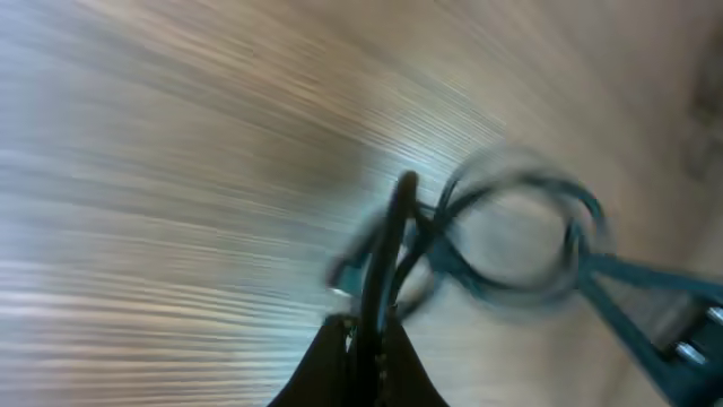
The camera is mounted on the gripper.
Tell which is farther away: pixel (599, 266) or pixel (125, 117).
pixel (599, 266)
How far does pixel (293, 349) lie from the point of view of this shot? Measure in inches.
11.0 in
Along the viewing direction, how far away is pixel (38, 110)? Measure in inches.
6.3 in
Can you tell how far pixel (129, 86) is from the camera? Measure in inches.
6.8 in
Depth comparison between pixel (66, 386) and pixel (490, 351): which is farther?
pixel (490, 351)
